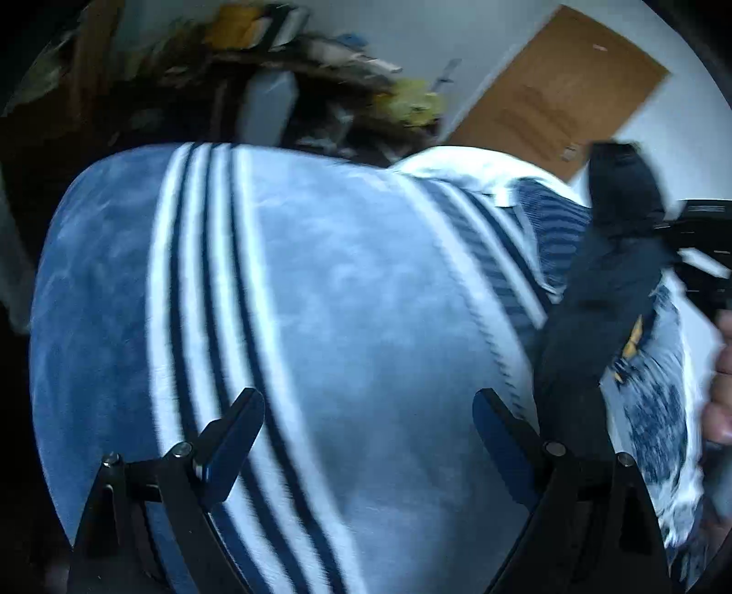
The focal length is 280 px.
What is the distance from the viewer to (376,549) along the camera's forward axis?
13.0 cm

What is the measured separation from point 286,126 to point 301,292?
120.5 centimetres

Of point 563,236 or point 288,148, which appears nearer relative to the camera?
point 563,236

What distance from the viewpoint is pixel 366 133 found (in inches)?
45.15

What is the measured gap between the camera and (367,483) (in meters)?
0.154

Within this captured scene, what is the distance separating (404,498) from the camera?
0.519 feet

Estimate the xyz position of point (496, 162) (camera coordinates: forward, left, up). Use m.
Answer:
(0.614, -0.349, 0.407)

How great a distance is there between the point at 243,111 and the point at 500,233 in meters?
0.970

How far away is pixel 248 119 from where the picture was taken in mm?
791

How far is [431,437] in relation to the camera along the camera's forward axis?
0.194 m

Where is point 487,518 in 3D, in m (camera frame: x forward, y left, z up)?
(0.173, -0.101, -0.172)

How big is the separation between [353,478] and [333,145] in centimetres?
129.3

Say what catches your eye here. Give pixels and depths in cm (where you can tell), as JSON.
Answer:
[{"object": "raised sleeve", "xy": [608, 274]}, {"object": "blue striped blanket", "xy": [320, 297], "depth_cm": 21.1}, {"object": "cluttered dark table", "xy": [275, 82], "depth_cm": 68.1}, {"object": "wooden door", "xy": [558, 87]}]

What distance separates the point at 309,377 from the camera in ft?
0.572

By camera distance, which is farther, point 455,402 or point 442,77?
point 442,77

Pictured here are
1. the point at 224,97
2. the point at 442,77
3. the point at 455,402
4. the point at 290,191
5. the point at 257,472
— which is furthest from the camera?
the point at 442,77

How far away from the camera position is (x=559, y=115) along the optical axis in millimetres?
1171

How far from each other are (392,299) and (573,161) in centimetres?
188.9
